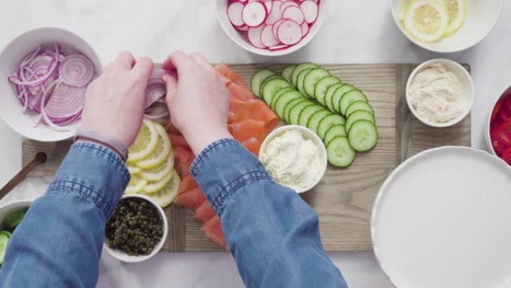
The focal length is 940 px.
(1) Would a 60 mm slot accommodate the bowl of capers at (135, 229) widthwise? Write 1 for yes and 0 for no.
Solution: 0
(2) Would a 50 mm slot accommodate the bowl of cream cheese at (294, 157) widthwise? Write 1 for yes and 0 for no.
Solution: 0
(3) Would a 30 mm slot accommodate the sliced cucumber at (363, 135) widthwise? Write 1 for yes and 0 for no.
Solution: 0
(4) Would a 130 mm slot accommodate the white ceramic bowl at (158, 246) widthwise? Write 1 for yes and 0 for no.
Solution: 1
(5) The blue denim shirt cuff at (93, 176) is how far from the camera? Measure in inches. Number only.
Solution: 45.1
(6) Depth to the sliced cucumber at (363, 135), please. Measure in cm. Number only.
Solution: 133.6
